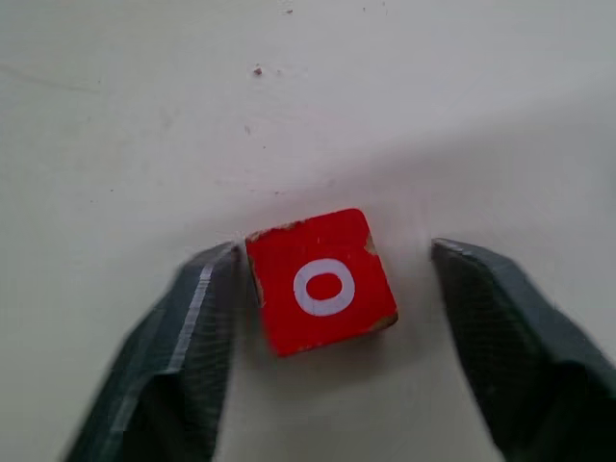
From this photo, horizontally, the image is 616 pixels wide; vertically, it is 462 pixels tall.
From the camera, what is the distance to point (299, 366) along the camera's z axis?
0.331ft

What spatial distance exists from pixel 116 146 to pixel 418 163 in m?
0.094

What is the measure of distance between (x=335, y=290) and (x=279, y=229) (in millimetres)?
21

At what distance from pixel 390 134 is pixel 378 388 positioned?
0.075 metres

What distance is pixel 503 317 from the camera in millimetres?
68

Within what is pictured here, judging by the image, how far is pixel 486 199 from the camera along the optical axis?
0.113m

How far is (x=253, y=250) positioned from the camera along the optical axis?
0.098m

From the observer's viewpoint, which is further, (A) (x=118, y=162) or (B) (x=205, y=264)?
(A) (x=118, y=162)

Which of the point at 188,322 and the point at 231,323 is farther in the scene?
the point at 231,323

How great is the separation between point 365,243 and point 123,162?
0.078 metres

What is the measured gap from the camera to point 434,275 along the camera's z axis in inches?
4.25

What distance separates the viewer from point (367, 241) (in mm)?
98

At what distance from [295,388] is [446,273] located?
0.048 m

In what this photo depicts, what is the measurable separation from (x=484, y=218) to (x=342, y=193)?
0.043 meters

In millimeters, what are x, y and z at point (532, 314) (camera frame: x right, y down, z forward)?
(39, 14, 65)

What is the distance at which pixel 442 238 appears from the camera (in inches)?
4.32

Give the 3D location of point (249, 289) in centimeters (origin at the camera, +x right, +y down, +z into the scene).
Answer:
(-1.5, 1.7, 11.0)

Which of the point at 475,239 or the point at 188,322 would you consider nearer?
the point at 188,322

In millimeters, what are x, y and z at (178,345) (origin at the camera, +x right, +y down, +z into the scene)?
(-21, 19, 63)

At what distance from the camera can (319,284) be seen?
0.096 meters

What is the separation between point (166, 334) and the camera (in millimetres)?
65
